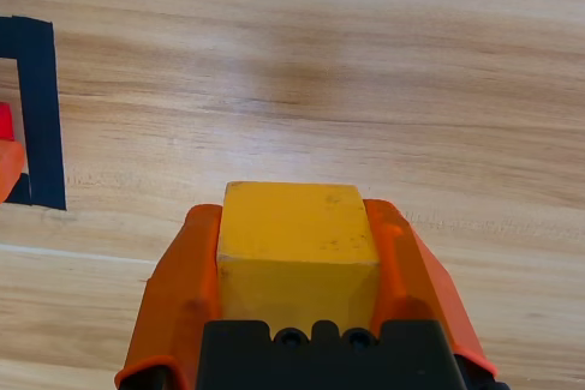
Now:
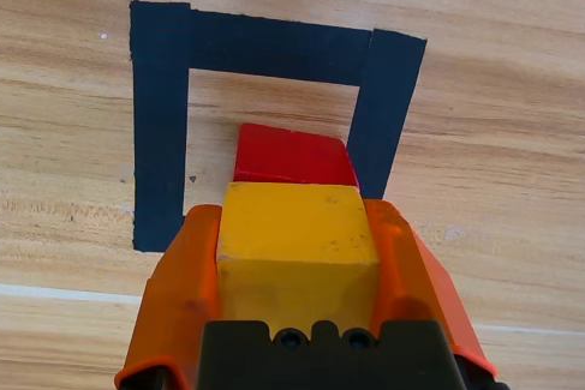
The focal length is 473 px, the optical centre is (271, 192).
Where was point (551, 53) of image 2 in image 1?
[146, 29]
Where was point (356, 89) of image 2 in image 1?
[14, 61]
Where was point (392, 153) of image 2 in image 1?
[56, 111]
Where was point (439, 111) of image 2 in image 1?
[79, 76]
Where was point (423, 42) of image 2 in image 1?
[49, 24]
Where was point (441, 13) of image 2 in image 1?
[55, 3]
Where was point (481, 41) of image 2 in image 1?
[91, 22]
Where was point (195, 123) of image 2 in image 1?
out of view
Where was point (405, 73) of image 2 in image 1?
[45, 48]
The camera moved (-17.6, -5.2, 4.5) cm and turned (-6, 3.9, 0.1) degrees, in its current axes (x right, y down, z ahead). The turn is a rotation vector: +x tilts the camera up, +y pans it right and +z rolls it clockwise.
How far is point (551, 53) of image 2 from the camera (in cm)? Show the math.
In image 1: (146, 29)
Lens distortion: small
Corrected for the turn = (146, 29) rotated by (6, -3.9, -0.1) degrees = (104, -33)
Disparity in x = 104 − 551 = -447 px
Pixels from centre = 104 − 271 = -167 px
Depth = (focal length × move right − pixels from centre × move ahead) ÷ disparity = (473 × (-17.6) − (-167) × 4.5) ÷ (-447) = (-8324.8 − (-751.5)) ÷ (-447) = -7573.3 ÷ (-447) = 16.9 cm
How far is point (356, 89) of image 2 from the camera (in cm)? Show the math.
In image 1: (14, 61)
Lens distortion: small
Corrected for the turn = (14, 61) rotated by (6, -3.9, -0.1) degrees = (-40, 0)
Disparity in x = -40 − 356 = -396 px
Pixels from centre = -40 − 271 = -311 px
Depth = (focal length × move right − pixels from centre × move ahead) ÷ disparity = (473 × (-17.6) − (-311) × 4.5) ÷ (-396) = (-8324.8 − (-1399.5)) ÷ (-396) = -6925.3 ÷ (-396) = 17.5 cm
